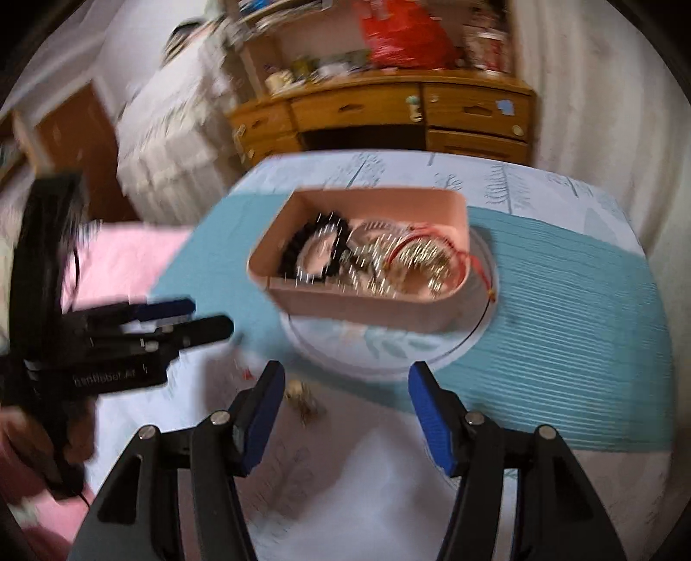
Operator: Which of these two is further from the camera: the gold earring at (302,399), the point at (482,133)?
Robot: point at (482,133)
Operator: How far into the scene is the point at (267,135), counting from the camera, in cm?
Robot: 94.0
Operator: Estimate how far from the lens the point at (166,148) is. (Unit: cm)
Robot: 104.0
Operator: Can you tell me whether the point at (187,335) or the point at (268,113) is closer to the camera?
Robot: point at (187,335)
